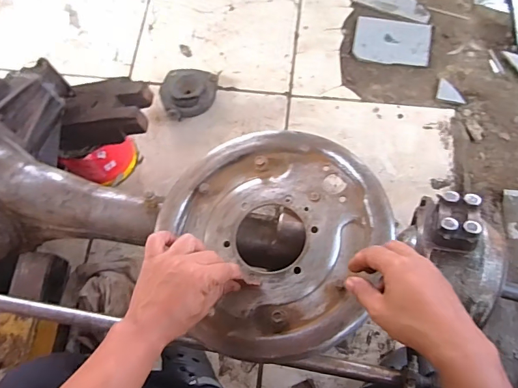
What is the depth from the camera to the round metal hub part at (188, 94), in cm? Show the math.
Opposite edges: (159, 94), (216, 94)
Real span parallel to the image plane ≈ 13.7 cm
Span in the image = 216 − 159 = 57 px
Focal length ≈ 410 px
Distance = focal length × real span / span in the image = 410 × 13.7 / 57 = 98.5 cm
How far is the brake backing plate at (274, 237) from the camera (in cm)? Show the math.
Opposite edges: (155, 227), (395, 227)
Real span parallel to the image plane ≈ 30.5 cm
Span in the image = 395 − 155 = 240 px
Distance = focal length × real span / span in the image = 410 × 30.5 / 240 = 52.1 cm
